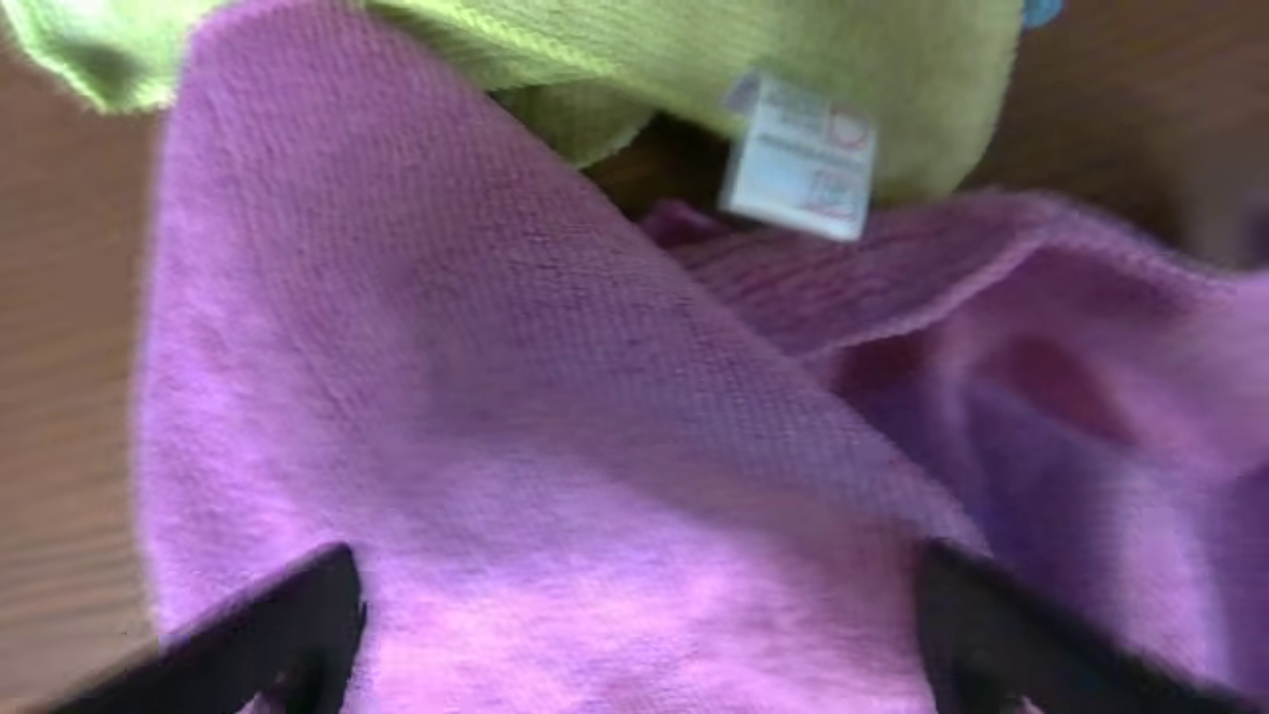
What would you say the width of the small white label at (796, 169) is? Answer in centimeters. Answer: 2.2 centimeters.
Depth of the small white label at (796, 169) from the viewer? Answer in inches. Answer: 3.9 inches.
